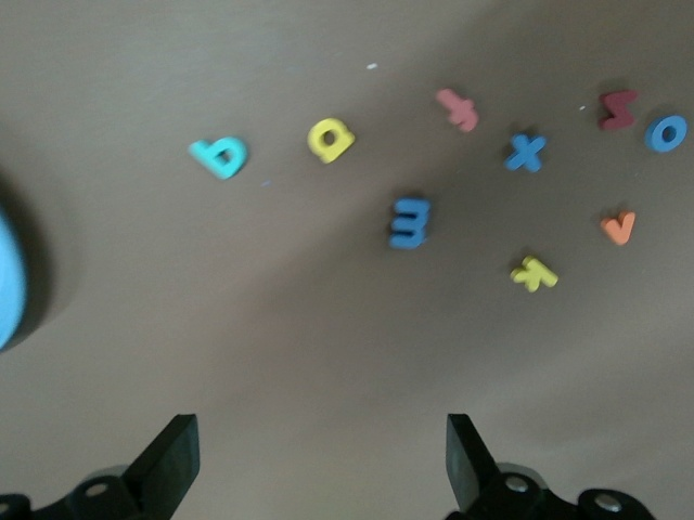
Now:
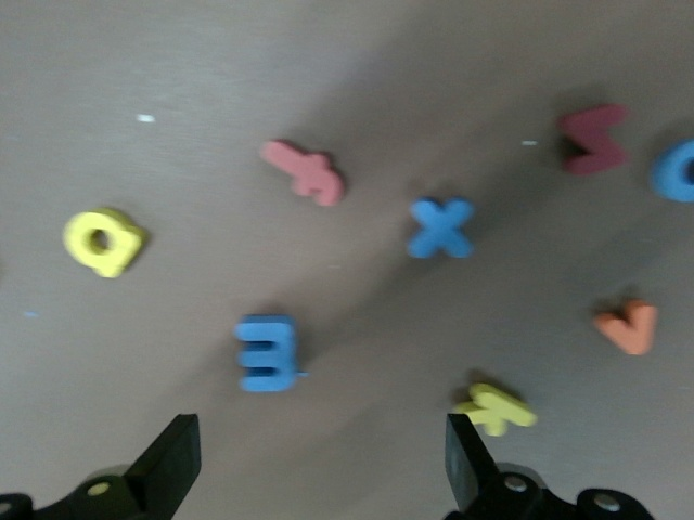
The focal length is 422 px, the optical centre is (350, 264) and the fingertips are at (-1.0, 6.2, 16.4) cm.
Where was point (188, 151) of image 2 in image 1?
[392, 89]
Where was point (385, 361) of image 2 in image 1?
[477, 235]
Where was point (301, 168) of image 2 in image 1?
[457, 107]
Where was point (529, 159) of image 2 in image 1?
[581, 117]
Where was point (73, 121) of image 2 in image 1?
[329, 62]
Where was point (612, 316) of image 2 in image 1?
[611, 219]
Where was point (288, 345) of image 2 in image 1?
[424, 218]
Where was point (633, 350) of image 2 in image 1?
[619, 242]
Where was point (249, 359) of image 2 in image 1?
[399, 225]
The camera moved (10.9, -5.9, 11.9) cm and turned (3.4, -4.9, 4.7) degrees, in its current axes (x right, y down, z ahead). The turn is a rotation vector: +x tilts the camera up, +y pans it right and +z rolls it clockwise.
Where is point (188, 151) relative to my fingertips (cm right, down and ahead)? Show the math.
In image 1: (392, 89)
Lens distortion: small
Corrected for the turn = (392, 89) rotated by (-3.4, 4.9, -4.7) degrees = (414, 112)
Disparity in x = 414 − 188 = 226 px
Pixels from centre = 414 − 350 = 64 px
Depth = (focal length × move right − pixels from centre × move ahead) / disparity = (422 × 10.9 − 64 × 11.9) / 226 = (4599.8 − 761.6) / 226 = 3838.2 / 226 = 17.0 cm
Right of the camera = (x − centre x) × depth / focal length = (188 − 350) × 17.0 / 422 = -6.5 cm
Down from the camera = (y − centre y) × depth / focal length = (151 − 264) × 17.0 / 422 = -4.6 cm
From the fingertips = (right, down, depth) − fingertips = (-6.5, -4.6, 17.0) − (-1.0, 6.2, 16.4) = (-5.5, -10.8, 0.6) cm
Between the fingers? no
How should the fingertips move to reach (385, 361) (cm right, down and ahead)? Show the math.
In image 1: (477, 235)
Lens distortion: small
Corrected for the turn = (477, 235) rotated by (-3.4, 4.9, -4.7) degrees = (515, 248)
Disparity in x = 515 − 385 = 130 px
Pixels from centre = 515 − 350 = 165 px
Depth = (focal length × move right − pixels from centre × move ahead) / disparity = (422 × 10.9 − 165 × 11.9) / 130 = (4599.8 − 1963.5) / 130 = 2636.3 / 130 = 20.3 cm
Right of the camera = (x − centre x) × depth / focal length = (385 − 350) × 20.3 / 422 = 1.7 cm
Down from the camera = (y − centre y) × depth / focal length = (361 − 264) × 20.3 / 422 = 4.7 cm
From the fingertips = (right, down, depth) − fingertips = (1.7, 4.7, 20.3) − (-1.0, 6.2, 16.4) = (2.7, -1.5, 3.9) cm
Between the fingers? no
